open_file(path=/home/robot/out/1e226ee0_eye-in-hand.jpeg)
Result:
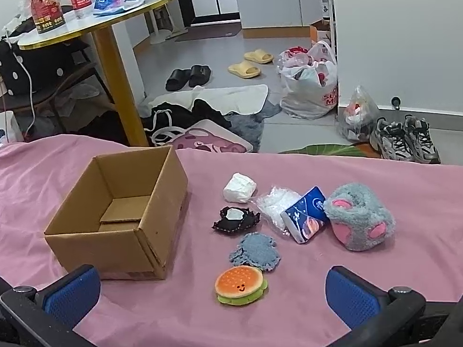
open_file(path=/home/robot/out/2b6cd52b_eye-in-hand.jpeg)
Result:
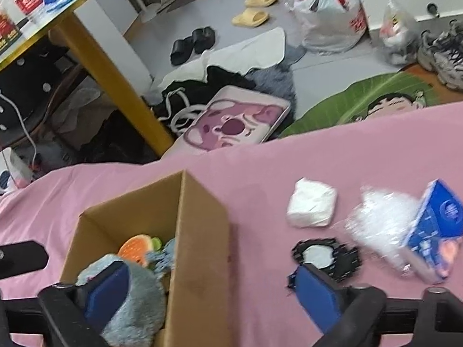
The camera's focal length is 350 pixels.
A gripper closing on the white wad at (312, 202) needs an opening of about 46 mm.
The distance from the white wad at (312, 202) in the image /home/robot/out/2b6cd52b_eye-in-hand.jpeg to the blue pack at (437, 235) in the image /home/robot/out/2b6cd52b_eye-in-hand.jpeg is 125 mm.
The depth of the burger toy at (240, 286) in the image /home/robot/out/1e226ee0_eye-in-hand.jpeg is 402 mm.
